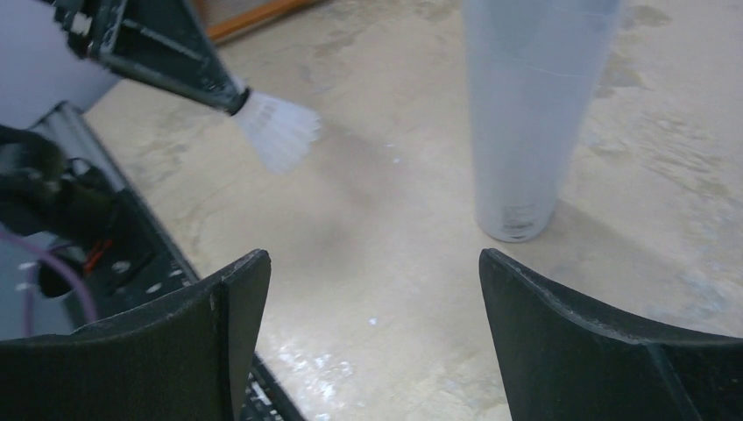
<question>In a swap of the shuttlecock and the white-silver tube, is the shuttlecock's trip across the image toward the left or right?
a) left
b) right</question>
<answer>b</answer>
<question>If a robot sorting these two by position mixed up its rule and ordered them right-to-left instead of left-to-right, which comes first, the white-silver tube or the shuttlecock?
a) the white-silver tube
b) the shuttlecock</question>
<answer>a</answer>
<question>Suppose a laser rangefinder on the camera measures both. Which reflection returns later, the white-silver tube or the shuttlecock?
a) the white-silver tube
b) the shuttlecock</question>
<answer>b</answer>
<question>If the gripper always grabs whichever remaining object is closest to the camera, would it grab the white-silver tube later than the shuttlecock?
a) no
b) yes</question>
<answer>a</answer>
